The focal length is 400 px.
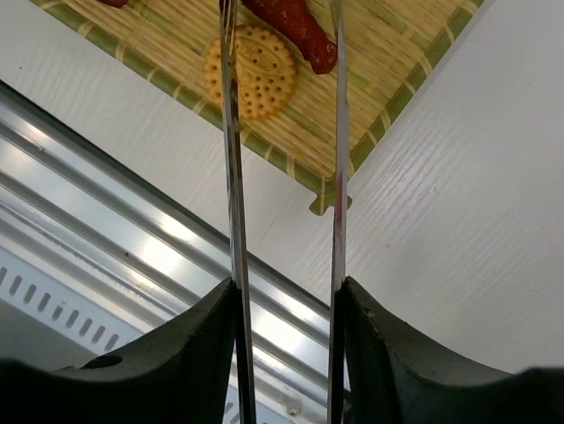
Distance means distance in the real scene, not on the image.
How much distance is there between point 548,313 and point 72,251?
321mm

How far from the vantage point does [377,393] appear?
0.088 m

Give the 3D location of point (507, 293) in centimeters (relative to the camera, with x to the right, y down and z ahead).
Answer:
(14.8, 5.3, 25.0)

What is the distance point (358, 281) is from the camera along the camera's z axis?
0.846 ft

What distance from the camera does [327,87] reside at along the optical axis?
8.56 inches

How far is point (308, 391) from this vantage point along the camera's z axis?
289mm

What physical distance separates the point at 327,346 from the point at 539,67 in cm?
21.4

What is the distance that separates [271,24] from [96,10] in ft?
0.305

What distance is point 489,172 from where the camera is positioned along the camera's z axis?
0.228m

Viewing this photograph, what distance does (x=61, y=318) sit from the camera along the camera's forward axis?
285 mm

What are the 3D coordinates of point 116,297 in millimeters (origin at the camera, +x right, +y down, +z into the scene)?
(-115, 60, 277)

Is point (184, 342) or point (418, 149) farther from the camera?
point (418, 149)

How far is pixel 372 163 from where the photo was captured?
0.760 ft

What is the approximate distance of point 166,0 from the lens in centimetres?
21.3

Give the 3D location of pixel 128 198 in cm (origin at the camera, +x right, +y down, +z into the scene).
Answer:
(-9.8, -0.9, 25.6)

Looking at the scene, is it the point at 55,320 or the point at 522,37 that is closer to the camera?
the point at 522,37

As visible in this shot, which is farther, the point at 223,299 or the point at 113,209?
the point at 113,209

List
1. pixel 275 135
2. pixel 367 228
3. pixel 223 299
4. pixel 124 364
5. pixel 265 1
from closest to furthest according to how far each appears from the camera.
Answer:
pixel 124 364 → pixel 223 299 → pixel 265 1 → pixel 275 135 → pixel 367 228

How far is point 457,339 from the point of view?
26.4 centimetres

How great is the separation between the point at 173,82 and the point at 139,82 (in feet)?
0.078

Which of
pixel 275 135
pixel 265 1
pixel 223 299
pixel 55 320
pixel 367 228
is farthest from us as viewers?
pixel 55 320

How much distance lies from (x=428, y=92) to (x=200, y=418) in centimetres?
19.7

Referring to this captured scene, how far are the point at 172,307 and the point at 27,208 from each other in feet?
0.374
